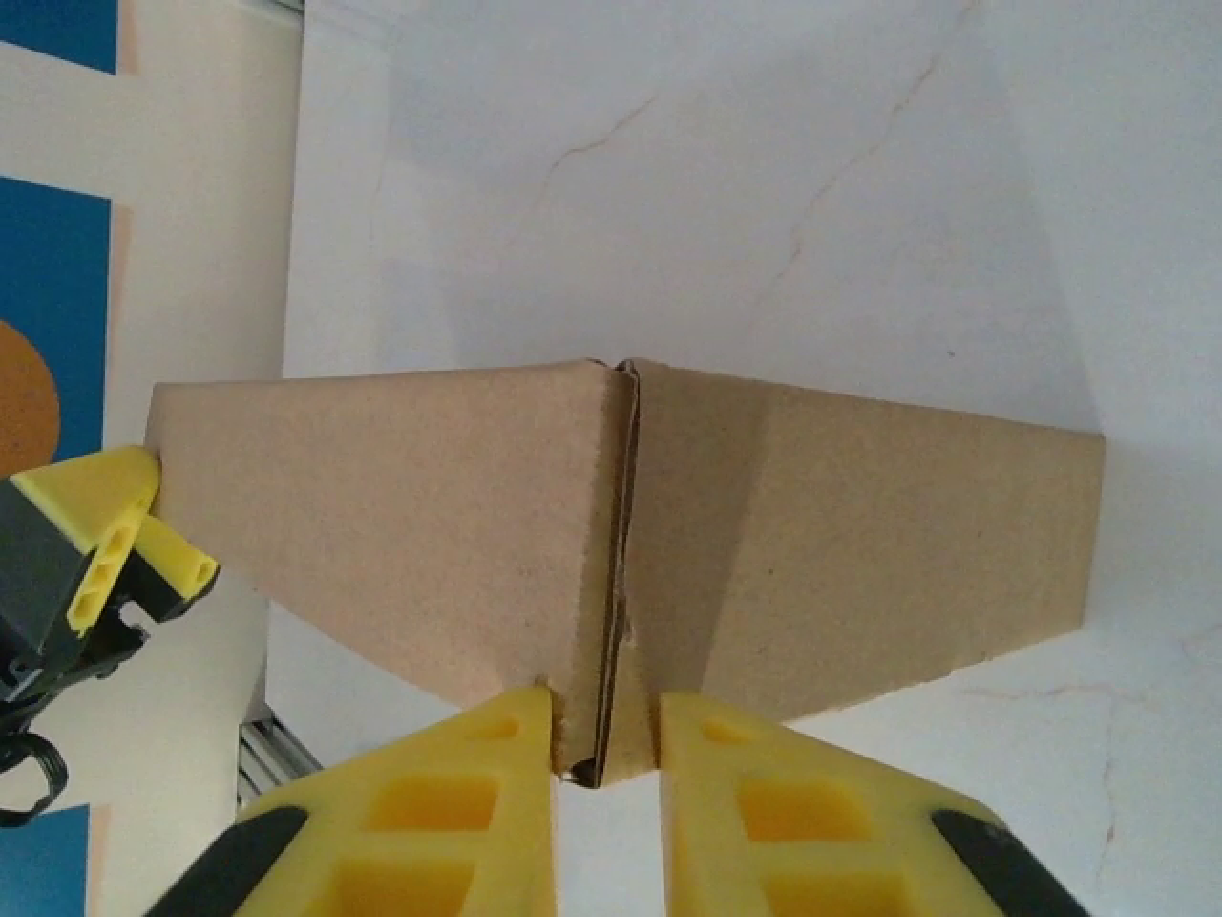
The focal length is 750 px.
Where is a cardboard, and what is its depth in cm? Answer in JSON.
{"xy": [631, 533], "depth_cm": 8.6}
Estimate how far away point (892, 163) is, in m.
0.232
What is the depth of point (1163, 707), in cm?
17.5
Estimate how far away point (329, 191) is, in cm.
60.3
